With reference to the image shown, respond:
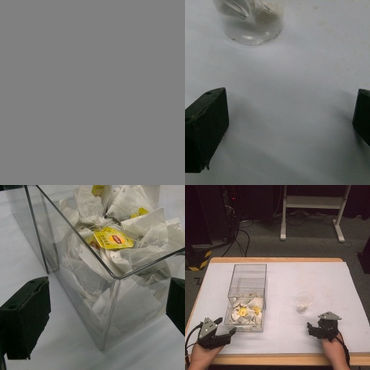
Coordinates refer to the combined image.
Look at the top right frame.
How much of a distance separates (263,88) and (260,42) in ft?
0.137

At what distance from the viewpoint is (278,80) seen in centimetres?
11.7

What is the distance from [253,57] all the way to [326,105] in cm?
6.3

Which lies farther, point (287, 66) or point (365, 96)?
point (287, 66)

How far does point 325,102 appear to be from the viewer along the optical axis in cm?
11.0

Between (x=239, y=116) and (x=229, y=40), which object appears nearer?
(x=239, y=116)

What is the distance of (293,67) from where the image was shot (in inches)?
4.82

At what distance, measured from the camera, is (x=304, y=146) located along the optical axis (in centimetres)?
9.7

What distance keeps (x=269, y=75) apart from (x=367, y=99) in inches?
2.53

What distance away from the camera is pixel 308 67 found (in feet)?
0.402

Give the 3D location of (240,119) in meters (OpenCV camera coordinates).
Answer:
(-0.023, 0.017, 0.104)

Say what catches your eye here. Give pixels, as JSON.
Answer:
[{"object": "cup", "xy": [249, 19]}]

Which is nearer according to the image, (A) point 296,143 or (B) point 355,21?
(A) point 296,143

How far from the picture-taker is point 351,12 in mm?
151

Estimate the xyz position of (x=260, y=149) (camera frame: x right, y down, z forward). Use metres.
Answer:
(-0.010, 0.033, 0.096)

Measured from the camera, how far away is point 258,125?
10.2 centimetres

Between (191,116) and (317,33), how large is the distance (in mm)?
116

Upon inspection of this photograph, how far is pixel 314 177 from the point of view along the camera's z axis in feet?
0.295
